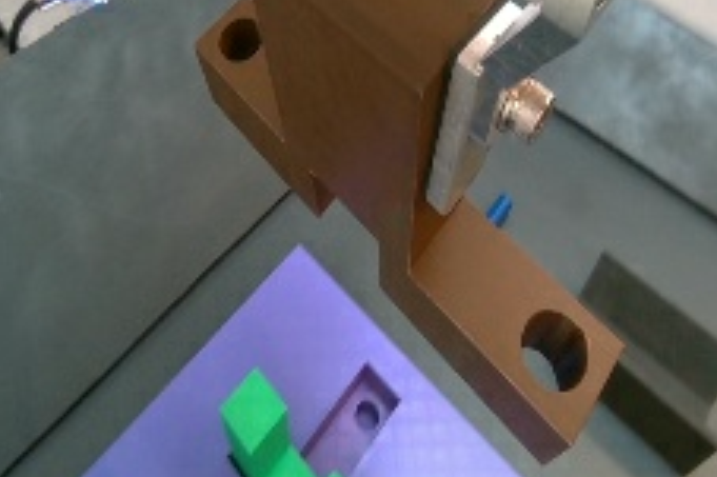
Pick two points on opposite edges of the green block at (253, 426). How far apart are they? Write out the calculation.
True span ≈ 4.8 cm
Opposite edges: (228, 401), (282, 454)
Span in the image = √((282 - 228)² + (454 - 401)²) = 76 px
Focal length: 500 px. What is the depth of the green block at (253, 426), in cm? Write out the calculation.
Distance from the camera = focal length · true span / span in the image = 500 · 4.8 / 76 = 31.6 cm
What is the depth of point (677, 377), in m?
0.425
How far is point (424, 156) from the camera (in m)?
0.133
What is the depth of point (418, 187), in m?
0.142
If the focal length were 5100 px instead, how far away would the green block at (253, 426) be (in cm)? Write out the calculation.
Distance from the camera = focal length · true span / span in the image = 5100 · 4.8 / 76 = 322.1 cm
